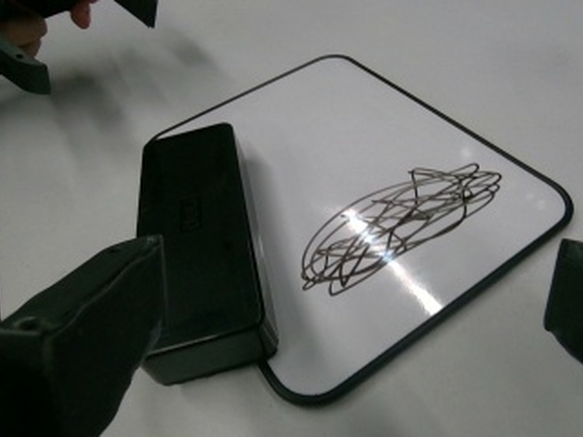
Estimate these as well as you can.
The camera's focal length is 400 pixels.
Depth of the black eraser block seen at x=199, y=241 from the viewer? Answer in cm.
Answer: 17
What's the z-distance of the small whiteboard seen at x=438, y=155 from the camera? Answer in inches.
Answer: 8
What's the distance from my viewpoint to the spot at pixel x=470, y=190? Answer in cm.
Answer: 19
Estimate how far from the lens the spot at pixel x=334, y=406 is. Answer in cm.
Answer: 15
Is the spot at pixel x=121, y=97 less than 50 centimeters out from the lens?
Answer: Yes
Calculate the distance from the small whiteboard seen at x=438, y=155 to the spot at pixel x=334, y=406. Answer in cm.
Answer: 14
